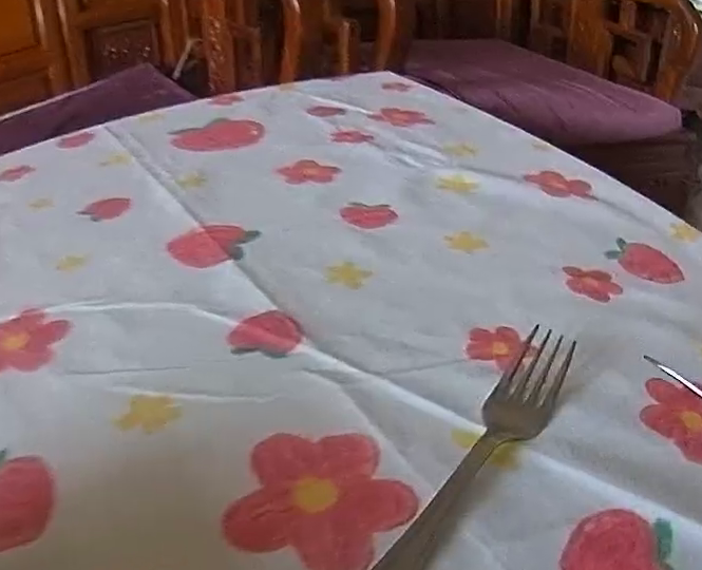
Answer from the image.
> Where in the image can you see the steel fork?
(448, 495)
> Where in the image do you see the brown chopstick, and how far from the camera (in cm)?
This image doesn't seem to have a brown chopstick in it.
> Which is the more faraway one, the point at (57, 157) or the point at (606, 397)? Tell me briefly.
I'd go with the point at (57, 157).
